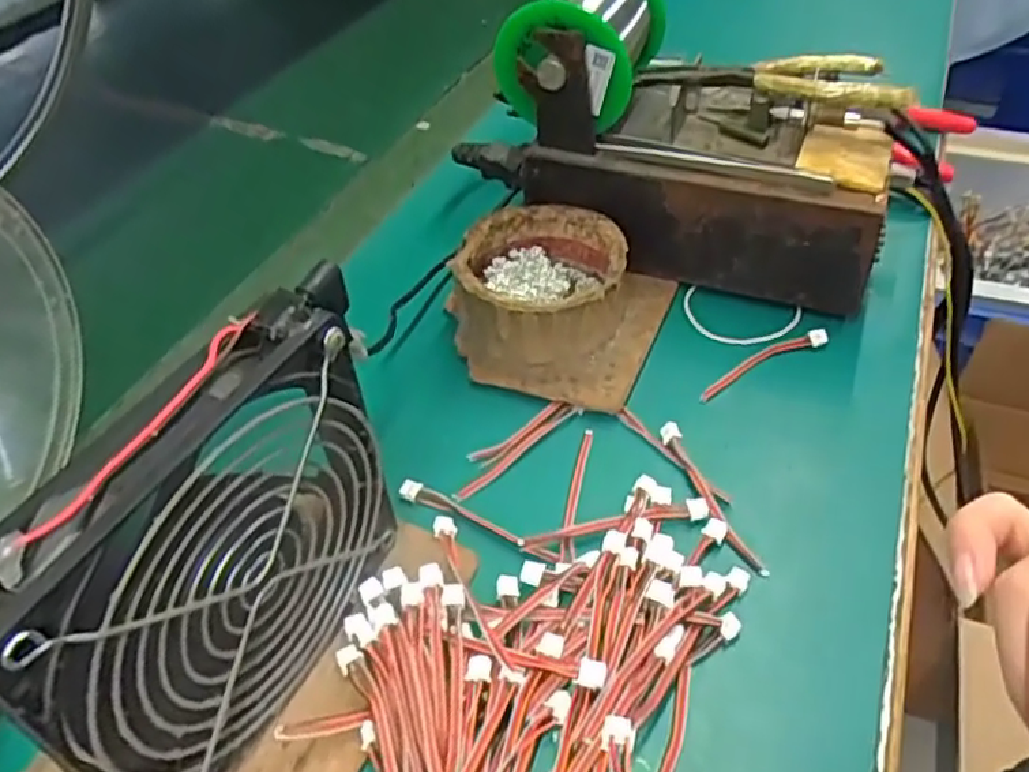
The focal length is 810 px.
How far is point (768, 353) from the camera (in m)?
0.386
